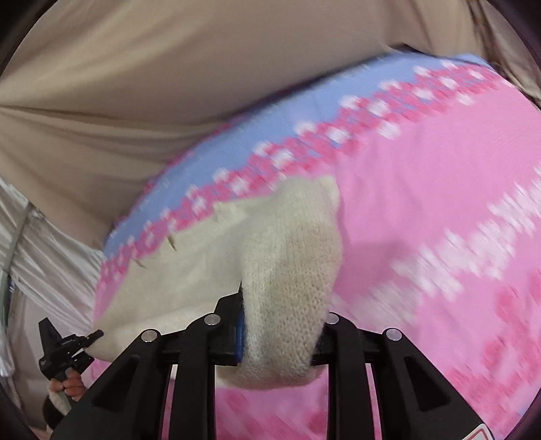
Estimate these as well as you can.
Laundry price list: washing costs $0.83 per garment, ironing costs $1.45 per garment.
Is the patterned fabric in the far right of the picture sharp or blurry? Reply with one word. Blurry
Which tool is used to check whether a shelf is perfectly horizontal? A spirit level
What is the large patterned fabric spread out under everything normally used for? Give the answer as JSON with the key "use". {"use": "covering a bed or similar surface"}
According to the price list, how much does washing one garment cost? $0.83 per garment
please estimate depth for the pink blanket at pixel x=423, y=203
Give it in inches. 7.8 inches
Taking point x=351, y=244 as the closer one, how much farther is point x=302, y=75, in inches? 6.4 inches
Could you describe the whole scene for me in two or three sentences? A black two-fingered gripper at the bottom of the view is holding up a bunched piece of beige cloth. Beneath it is a pink patterned sheet with a blue band along one side, and a plain beige surface rises behind. At the lower left, a hand holds another black device that is gripping the far end of the cloth.
How far back from the lens is the beige sheet at pixel x=135, y=85, in inches? 13.2 inches
